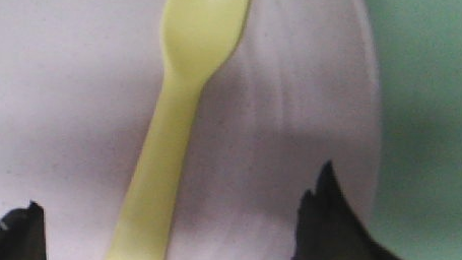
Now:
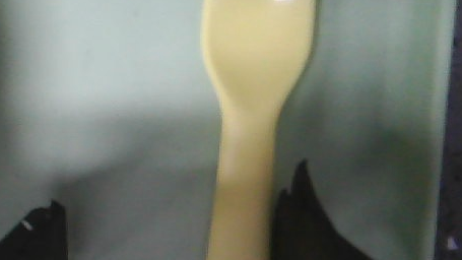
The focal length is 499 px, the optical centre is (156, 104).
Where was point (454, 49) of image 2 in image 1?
out of view
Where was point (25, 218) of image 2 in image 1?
on the gripper
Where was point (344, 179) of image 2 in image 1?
out of view
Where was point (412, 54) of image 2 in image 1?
out of view
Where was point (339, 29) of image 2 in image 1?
out of view
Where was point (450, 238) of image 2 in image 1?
out of view
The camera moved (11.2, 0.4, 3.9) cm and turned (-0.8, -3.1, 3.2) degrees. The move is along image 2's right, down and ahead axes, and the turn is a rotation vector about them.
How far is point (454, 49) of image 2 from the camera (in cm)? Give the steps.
Match in image 1: out of view, so can't triangulate
Depth ≈ 12.0 cm
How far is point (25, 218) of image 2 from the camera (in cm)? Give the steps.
Match in image 1: it moves with the camera, so can't triangulate
Depth ≈ 10.7 cm
